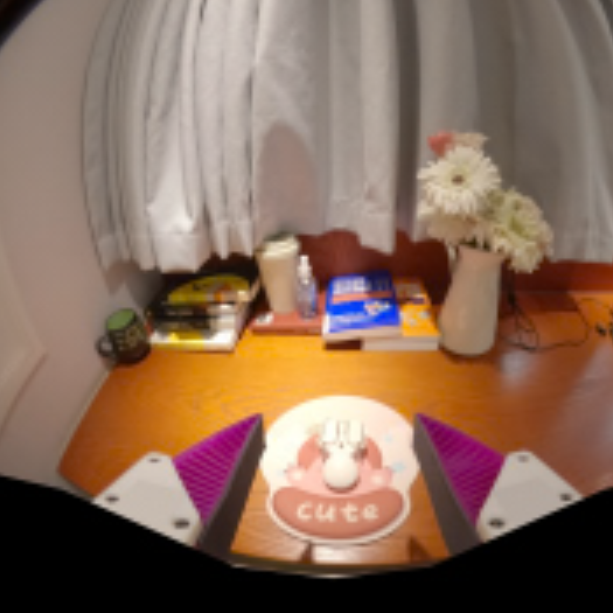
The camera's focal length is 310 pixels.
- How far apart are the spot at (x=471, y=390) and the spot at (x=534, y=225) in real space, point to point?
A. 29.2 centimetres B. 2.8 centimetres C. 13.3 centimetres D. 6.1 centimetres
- A.
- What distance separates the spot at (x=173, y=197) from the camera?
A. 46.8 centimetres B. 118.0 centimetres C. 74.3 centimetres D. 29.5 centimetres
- A.
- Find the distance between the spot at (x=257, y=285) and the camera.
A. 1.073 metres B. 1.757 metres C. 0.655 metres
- C.
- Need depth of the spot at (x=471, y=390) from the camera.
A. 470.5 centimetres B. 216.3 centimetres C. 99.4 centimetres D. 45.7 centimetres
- D.
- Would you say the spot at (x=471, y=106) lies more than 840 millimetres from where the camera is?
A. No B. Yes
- A.
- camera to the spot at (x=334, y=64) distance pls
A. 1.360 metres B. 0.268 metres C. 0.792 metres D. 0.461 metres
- D.
